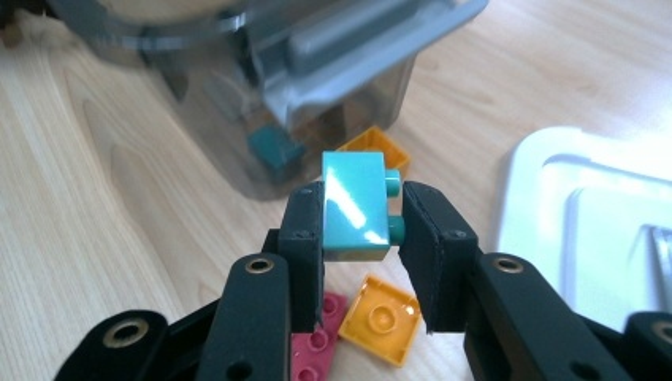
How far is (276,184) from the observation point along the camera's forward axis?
195mm

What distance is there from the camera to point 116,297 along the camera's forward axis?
185mm

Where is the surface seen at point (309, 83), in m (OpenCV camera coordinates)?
(-0.009, -0.037, 0.118)

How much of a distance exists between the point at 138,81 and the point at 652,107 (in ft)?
1.230

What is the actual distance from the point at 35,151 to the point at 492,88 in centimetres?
32.8

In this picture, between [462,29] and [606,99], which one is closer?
[606,99]

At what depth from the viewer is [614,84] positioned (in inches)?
9.64

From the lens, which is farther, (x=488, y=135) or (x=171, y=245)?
(x=488, y=135)

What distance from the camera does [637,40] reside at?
26.7 cm

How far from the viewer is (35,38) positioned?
307mm

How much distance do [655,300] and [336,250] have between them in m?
0.172

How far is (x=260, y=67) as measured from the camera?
0.106 meters

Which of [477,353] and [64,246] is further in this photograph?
[64,246]

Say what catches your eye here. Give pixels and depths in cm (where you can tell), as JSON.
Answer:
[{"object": "red brick", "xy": [317, 350], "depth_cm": 15.5}, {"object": "orange brick", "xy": [385, 316], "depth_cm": 16.4}, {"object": "teal brick", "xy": [354, 208]}]

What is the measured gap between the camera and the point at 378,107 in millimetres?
199

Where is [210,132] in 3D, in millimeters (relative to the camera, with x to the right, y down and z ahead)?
(-49, -23, 136)

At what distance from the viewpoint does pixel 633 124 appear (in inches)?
8.90

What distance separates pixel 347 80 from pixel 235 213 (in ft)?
0.428
